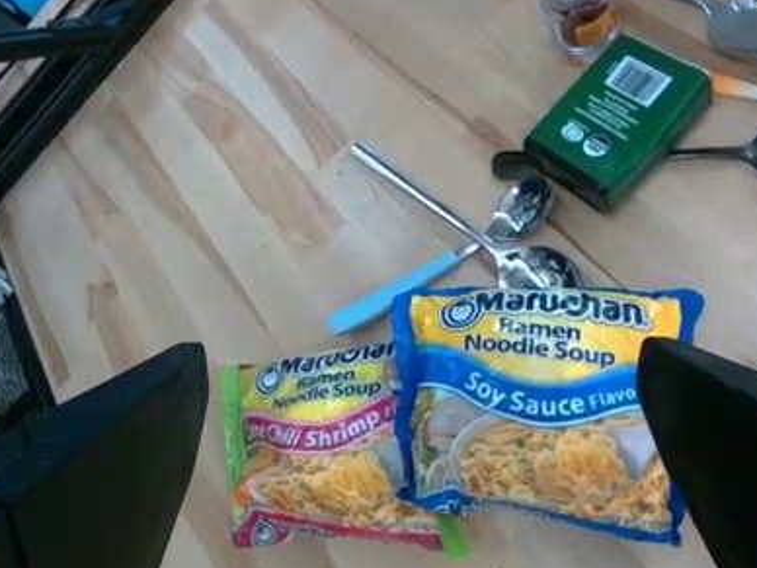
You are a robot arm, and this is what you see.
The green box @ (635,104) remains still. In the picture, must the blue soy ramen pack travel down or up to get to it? Up.
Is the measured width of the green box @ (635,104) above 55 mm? Yes.
